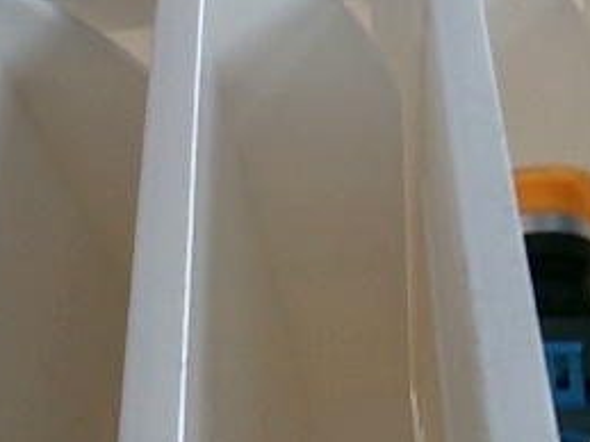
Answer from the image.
Q: Which one is more in the foreground, the spot at [258, 78] or the orange cap at [568, 203]?
A: The orange cap at [568, 203].
Q: How far away does the spot at [228, 46] sit from the point where this was shot?
A: About 240 millimetres.
Q: What depth does the camera see the spot at [3, 399] at?
A: About 219 millimetres.
